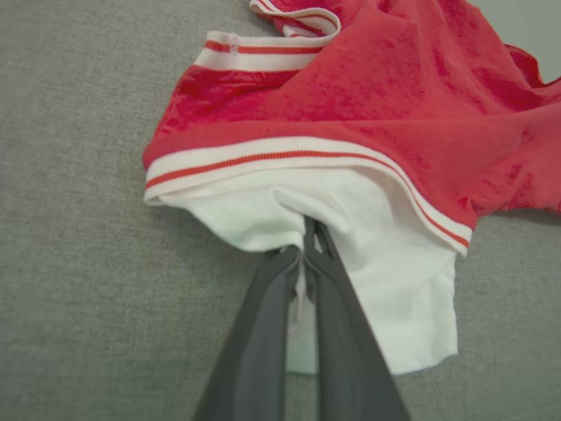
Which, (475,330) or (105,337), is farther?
(475,330)

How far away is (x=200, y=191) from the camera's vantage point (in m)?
0.102

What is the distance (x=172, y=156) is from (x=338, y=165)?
0.064 metres

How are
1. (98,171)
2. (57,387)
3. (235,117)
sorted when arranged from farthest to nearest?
(235,117)
(98,171)
(57,387)

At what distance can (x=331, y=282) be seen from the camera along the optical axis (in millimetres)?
76

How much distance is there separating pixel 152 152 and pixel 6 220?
5.4cm

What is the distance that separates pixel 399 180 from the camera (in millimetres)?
127

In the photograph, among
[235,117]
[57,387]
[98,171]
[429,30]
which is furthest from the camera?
[429,30]

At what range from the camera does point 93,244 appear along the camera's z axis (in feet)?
0.338

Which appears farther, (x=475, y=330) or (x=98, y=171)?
(x=475, y=330)

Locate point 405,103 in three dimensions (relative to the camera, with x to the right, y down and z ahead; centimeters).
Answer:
(7.7, -6.5, 16.8)

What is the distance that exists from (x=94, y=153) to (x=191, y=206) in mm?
52

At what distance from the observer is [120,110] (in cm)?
12.7

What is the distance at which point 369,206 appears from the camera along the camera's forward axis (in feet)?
0.408

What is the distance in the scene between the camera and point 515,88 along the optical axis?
0.211 meters

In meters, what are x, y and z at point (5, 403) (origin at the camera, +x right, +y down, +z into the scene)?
(-0.081, 0.057, 0.082)

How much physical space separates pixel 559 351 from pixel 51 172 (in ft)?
0.905

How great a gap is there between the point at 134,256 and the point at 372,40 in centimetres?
16.3

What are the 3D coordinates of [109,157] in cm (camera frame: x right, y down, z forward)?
(-7.0, -2.2, 11.7)

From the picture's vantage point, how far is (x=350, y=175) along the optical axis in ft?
0.394

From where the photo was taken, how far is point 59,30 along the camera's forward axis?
5.38 inches

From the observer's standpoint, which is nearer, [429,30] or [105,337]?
[105,337]

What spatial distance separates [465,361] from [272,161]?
134 millimetres
